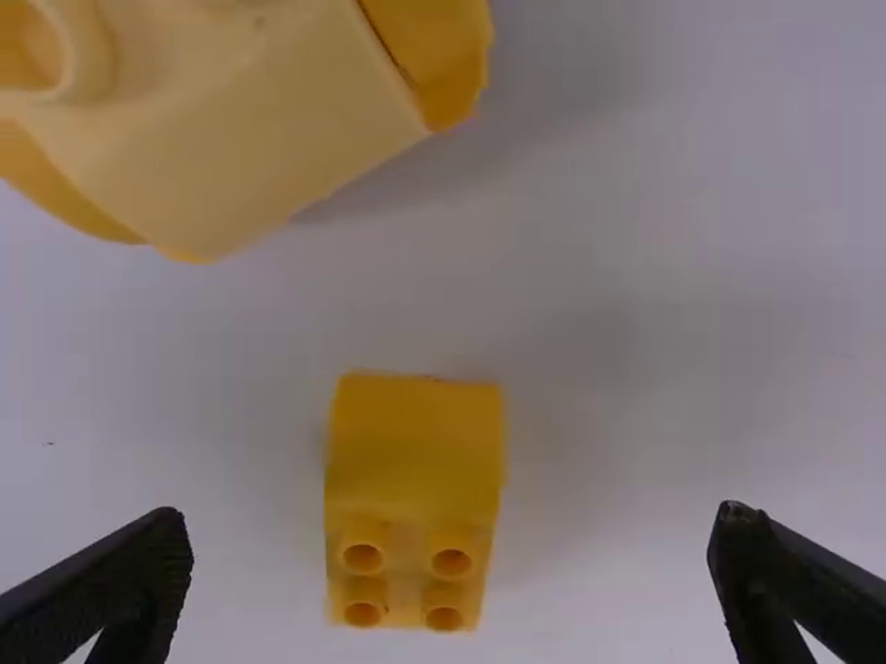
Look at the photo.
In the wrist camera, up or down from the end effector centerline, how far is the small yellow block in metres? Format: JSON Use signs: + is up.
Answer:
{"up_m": 0.011}
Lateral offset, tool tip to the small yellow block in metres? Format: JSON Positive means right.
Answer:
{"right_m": -0.006}
